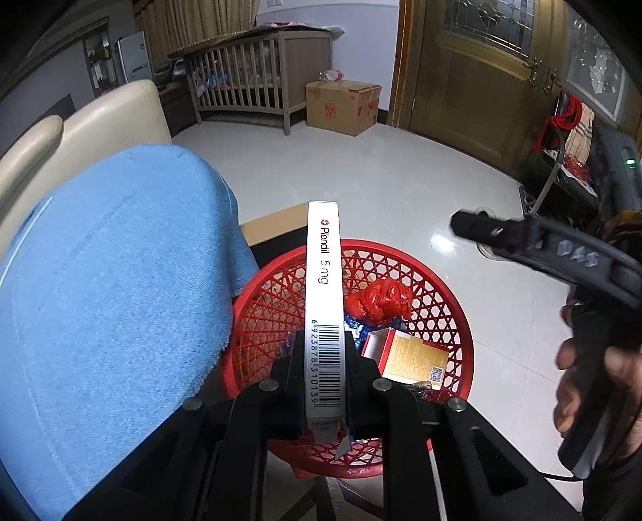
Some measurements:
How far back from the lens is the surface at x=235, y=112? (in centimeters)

191.5 centimetres

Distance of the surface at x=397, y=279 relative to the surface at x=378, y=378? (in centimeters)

23.0 centimetres

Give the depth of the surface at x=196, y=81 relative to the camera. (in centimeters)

158.8 centimetres

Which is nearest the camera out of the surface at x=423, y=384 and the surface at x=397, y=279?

The surface at x=423, y=384

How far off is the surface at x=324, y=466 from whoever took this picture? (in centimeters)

14.9 centimetres

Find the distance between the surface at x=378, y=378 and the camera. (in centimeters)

7.9 centimetres

